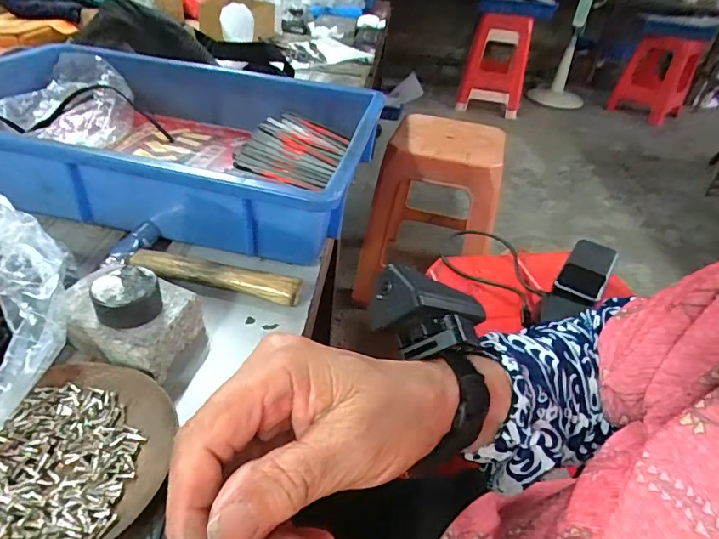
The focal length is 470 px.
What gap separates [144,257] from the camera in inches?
14.38

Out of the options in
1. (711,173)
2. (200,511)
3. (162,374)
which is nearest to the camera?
(200,511)

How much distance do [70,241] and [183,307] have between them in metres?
0.176

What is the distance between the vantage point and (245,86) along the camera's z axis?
573 millimetres

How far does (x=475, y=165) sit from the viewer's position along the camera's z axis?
3.685 feet

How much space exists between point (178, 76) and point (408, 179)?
26.65 inches

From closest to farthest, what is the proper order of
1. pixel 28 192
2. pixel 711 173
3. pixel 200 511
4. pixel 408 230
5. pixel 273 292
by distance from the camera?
1. pixel 200 511
2. pixel 273 292
3. pixel 28 192
4. pixel 408 230
5. pixel 711 173

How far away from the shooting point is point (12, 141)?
1.204 feet

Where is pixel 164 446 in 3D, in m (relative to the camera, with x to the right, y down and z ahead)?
(-0.100, 0.091, 0.242)

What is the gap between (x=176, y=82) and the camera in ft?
1.960

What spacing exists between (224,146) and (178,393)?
374 mm

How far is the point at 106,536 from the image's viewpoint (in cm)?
20.4

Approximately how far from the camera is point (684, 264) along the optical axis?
176.4cm

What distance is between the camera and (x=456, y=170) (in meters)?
1.123

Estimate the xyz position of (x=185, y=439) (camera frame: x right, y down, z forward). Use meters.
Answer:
(-0.055, 0.054, 0.151)

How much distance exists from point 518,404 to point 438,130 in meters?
1.058

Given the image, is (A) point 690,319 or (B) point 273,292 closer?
(A) point 690,319

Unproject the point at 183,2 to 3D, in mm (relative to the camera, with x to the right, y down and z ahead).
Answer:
(-422, -642, 1135)

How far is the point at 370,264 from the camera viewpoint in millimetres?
1319

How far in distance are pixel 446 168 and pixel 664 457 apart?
0.979 m

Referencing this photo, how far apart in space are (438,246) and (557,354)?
139.2cm

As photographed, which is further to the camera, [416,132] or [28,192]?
[416,132]

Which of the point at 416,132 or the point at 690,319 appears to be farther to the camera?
the point at 416,132
